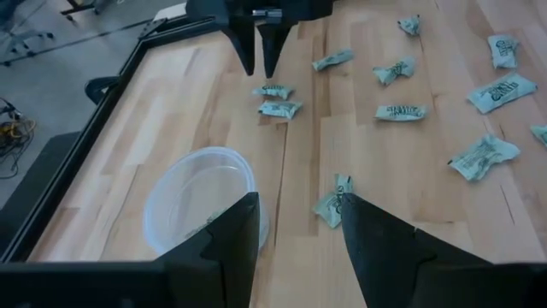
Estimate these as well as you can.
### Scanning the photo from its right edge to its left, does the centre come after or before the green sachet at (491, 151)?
After

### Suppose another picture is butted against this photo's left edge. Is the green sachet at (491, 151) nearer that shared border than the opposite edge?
No

